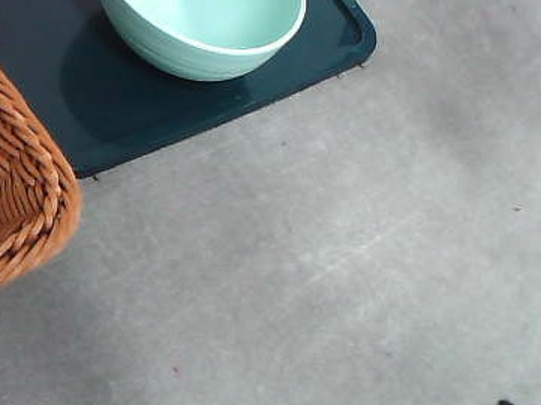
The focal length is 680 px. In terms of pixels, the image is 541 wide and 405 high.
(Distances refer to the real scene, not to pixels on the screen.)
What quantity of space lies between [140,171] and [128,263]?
56 mm

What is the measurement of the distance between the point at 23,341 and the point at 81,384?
3.3cm

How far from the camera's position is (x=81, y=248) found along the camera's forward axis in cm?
34.4

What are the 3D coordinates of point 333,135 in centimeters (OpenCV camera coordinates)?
(4.1, -4.3, 44.7)

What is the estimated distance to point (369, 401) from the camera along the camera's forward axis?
0.363m

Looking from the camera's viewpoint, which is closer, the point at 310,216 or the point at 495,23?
the point at 310,216

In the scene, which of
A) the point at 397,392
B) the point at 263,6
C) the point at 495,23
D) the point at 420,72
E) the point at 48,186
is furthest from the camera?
the point at 495,23

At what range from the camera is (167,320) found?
342 mm

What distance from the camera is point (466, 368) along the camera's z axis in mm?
398

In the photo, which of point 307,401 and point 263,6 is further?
point 263,6

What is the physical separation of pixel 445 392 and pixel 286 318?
105mm

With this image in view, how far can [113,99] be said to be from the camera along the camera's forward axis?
391 mm

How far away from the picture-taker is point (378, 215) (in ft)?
1.405

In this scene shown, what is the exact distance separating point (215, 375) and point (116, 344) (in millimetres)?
51

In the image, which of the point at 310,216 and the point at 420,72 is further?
the point at 420,72

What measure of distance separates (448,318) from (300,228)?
0.354 ft

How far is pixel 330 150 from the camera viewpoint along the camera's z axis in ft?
1.443

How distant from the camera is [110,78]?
1.307ft

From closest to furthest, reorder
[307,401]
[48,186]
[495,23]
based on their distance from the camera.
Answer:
[48,186]
[307,401]
[495,23]

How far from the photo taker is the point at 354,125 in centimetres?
45.8

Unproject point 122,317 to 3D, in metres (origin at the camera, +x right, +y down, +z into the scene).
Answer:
(-0.073, 0.056, 0.334)

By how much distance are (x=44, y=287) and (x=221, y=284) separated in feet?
0.291

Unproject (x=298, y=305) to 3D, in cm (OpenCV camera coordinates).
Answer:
(1.6, 5.7, 37.5)
